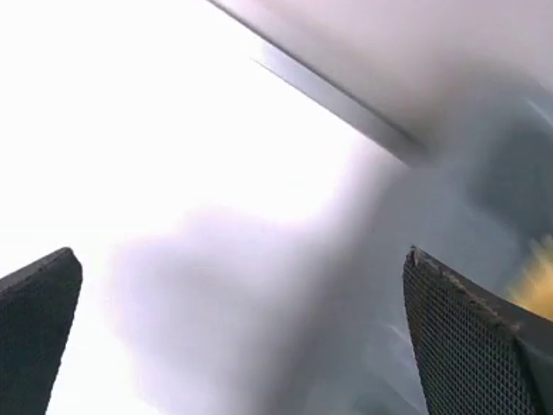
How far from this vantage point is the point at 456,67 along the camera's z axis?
13.64 inches

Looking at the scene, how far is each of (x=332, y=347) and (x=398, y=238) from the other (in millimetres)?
105

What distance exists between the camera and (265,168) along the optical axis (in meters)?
0.438

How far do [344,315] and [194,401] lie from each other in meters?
0.133

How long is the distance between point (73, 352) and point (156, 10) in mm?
255

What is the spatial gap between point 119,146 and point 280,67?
0.138 meters

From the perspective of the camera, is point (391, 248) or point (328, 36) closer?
point (328, 36)

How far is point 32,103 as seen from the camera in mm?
381

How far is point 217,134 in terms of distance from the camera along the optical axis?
42.6cm

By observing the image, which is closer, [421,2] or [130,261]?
[421,2]

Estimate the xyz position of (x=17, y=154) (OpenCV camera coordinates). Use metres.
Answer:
(-0.178, -0.036, 0.377)

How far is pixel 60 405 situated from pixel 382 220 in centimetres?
28.1

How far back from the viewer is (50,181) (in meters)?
0.384

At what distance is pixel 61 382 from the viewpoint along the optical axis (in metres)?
0.382

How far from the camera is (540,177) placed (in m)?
0.397

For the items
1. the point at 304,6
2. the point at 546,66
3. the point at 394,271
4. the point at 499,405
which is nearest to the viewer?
the point at 499,405

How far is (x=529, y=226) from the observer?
1.572ft

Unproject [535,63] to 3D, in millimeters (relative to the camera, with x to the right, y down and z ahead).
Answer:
(143, -80, 310)

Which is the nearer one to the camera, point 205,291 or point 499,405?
point 499,405

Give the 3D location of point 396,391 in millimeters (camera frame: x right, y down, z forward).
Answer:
(98, 150, 464)

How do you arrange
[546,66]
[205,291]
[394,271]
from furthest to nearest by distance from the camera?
[394,271]
[205,291]
[546,66]

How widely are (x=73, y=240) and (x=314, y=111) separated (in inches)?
8.27

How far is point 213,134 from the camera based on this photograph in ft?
1.393
